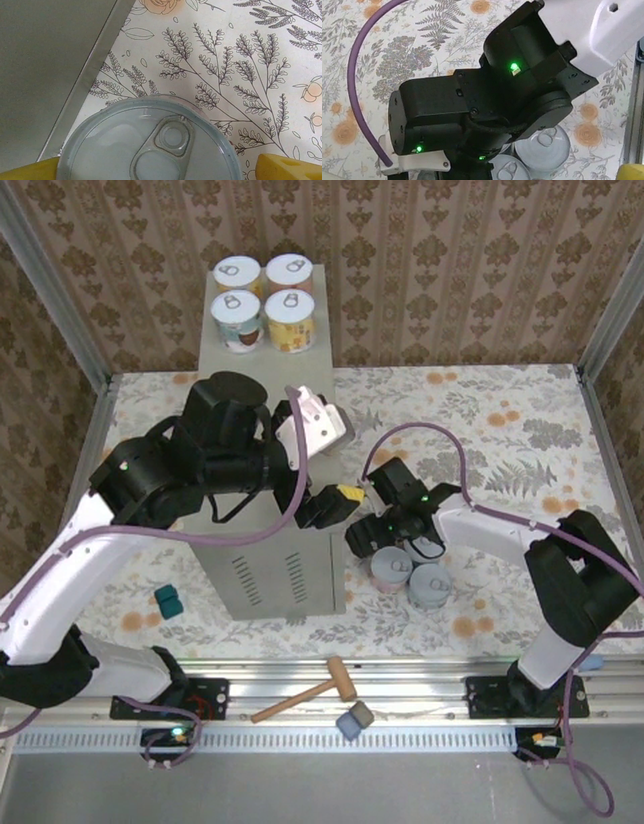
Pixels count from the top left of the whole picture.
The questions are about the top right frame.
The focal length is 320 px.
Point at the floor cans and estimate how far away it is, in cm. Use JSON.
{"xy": [543, 148], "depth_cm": 43.4}
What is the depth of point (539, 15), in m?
0.24
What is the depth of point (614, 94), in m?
0.53
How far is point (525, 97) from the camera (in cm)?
24.0
